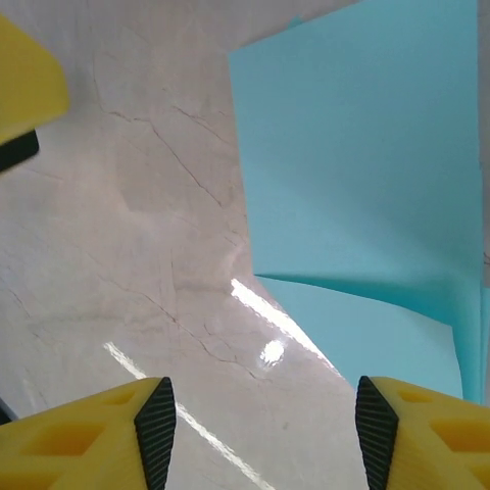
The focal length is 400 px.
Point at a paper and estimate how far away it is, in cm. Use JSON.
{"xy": [355, 101], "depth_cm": 15.7}
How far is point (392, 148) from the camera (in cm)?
15.3
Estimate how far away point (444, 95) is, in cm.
14.3
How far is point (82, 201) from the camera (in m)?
0.23
